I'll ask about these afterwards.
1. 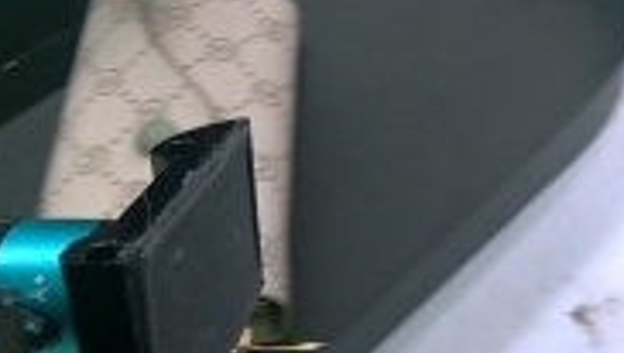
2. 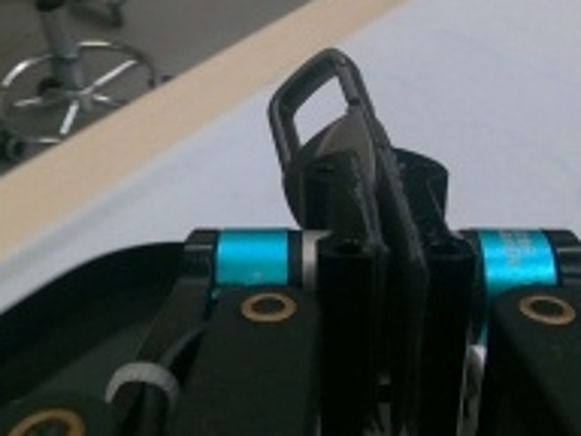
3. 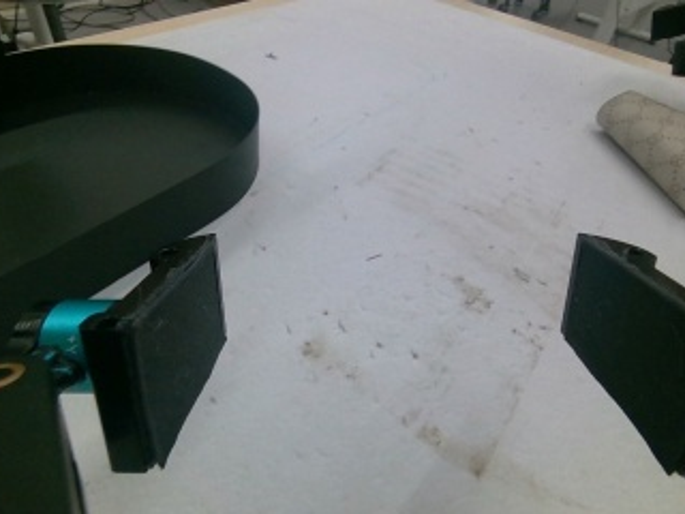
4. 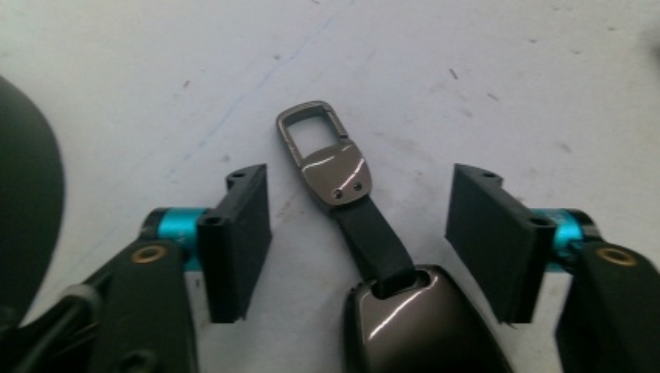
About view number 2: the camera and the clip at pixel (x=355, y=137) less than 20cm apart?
yes

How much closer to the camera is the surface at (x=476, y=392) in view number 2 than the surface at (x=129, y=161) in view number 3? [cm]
16.2

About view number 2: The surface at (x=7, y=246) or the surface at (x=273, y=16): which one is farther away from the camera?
surface at (x=273, y=16)

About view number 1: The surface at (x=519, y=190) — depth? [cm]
19.0

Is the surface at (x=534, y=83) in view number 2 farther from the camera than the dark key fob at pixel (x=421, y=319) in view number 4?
yes

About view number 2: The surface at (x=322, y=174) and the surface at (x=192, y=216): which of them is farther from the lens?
surface at (x=192, y=216)

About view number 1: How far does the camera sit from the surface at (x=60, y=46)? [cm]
25.9

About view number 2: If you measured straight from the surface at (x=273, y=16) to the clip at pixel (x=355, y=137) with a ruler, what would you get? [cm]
165.9

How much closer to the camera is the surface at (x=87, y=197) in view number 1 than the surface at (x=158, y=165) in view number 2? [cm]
19.4

